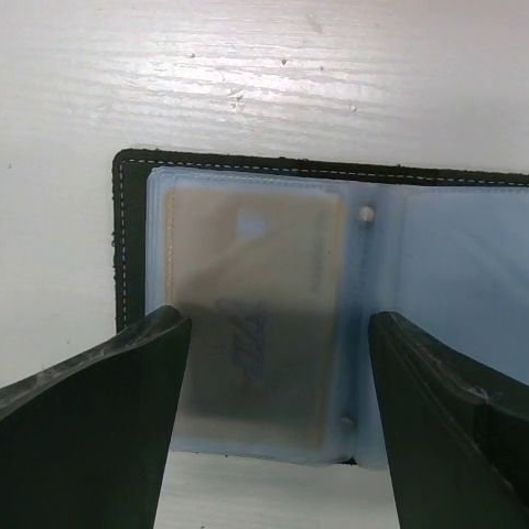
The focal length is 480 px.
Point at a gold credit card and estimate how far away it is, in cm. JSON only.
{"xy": [251, 241], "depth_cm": 15.0}
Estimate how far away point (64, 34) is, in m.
0.15
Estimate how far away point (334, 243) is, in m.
0.15
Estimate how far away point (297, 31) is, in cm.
14.4
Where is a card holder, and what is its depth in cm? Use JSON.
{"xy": [283, 247], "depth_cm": 14.9}
